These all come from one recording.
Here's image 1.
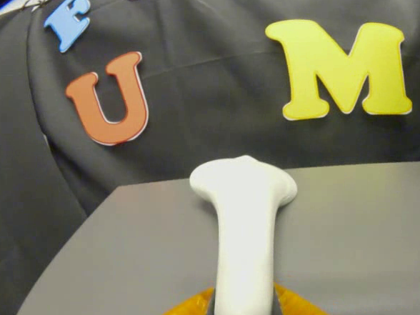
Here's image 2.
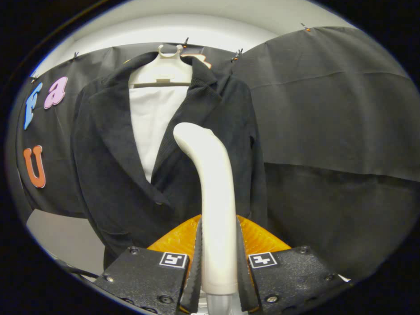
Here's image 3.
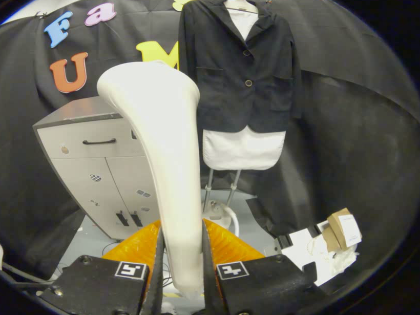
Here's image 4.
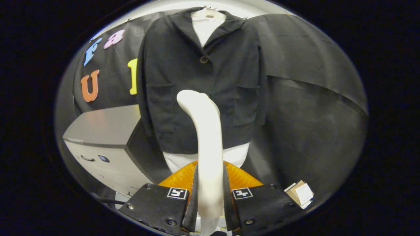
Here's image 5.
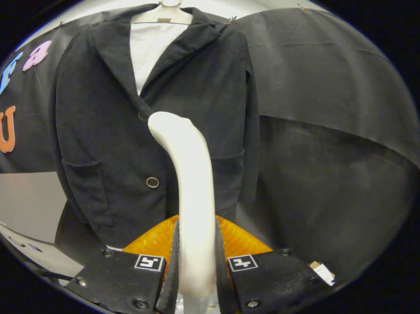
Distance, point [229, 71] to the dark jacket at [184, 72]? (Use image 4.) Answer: 127 mm
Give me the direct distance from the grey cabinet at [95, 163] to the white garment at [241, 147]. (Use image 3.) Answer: 510 mm
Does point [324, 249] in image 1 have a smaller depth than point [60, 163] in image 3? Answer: yep
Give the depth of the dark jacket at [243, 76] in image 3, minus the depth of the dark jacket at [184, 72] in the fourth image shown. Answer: 229 mm
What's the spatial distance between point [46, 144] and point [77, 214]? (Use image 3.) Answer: 1036 mm
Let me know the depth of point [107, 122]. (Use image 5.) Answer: 179 mm
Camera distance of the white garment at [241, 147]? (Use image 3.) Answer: 600 mm
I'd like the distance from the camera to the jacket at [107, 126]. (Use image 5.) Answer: 181 mm
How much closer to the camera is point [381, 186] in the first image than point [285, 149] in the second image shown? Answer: 268 mm
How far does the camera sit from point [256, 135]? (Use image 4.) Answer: 793 mm
